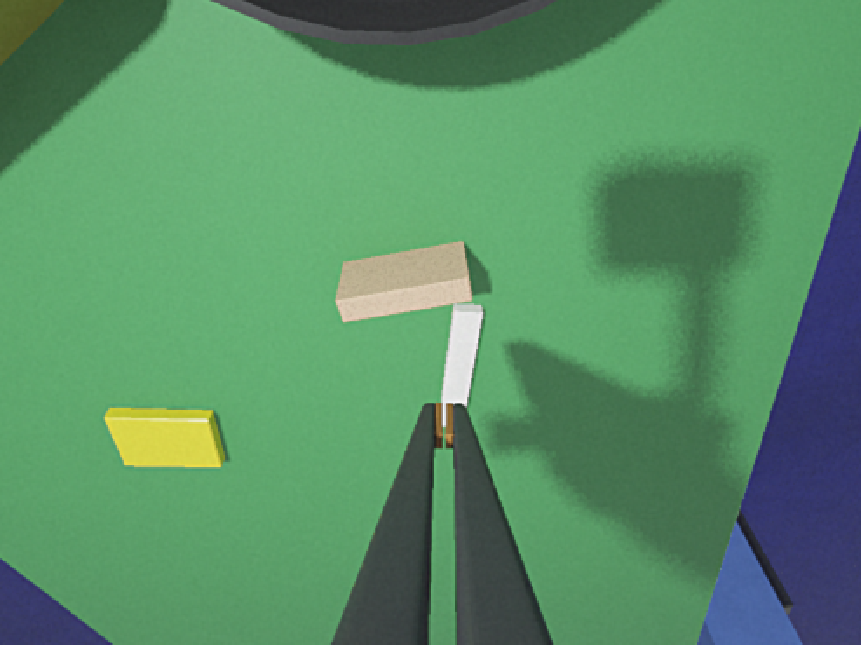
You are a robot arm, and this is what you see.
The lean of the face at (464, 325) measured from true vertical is 90°.
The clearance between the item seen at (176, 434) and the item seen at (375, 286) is 5 inches.
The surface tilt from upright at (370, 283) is 0°.
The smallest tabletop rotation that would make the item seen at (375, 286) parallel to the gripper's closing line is 10°.
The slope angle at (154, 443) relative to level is 0°.
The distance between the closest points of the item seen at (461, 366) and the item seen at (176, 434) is 5 inches.
